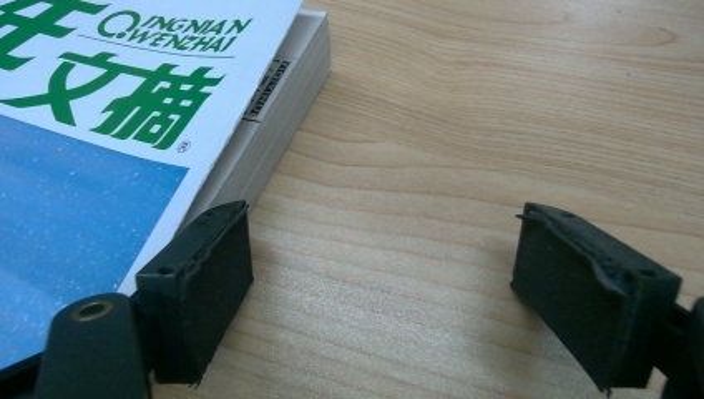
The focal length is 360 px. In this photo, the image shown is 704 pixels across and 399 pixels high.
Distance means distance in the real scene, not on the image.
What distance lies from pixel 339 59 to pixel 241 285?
101 millimetres

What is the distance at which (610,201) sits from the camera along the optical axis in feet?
0.374

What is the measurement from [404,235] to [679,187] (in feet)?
0.302

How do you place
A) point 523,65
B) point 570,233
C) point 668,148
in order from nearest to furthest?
1. point 570,233
2. point 668,148
3. point 523,65

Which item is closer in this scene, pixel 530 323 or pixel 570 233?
pixel 570 233

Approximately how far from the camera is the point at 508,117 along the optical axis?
0.430 ft

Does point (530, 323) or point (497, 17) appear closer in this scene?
point (530, 323)

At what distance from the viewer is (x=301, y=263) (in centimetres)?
10.5

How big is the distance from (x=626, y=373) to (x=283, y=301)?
0.251 ft

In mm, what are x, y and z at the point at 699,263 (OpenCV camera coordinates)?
(101, 19, 104)

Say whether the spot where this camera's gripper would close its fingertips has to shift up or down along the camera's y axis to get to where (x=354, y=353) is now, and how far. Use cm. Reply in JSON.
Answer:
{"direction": "down", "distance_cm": 3.3}

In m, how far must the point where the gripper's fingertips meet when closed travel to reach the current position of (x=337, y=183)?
0.019

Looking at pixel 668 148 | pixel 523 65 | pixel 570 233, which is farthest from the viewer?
pixel 523 65

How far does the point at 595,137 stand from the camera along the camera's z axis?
0.127m

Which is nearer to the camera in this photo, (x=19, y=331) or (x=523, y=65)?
(x=19, y=331)

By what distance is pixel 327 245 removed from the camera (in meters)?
0.108

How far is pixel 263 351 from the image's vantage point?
0.094 m

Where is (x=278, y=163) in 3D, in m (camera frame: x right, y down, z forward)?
(-0.025, -0.012, 0.122)

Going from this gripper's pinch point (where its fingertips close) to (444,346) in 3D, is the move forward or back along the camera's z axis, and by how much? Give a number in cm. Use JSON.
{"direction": "back", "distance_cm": 1.8}

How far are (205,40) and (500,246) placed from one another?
113 millimetres

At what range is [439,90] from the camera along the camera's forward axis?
0.138 m

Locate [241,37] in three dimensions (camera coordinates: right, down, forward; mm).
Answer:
(-34, -50, 112)

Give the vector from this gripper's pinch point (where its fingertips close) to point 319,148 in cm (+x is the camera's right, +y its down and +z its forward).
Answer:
(-2.0, -2.4, 1.3)

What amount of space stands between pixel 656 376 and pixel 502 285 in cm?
3.6

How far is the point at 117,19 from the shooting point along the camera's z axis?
130 mm

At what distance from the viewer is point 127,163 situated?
0.097 metres

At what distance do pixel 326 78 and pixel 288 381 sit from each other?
0.347 feet
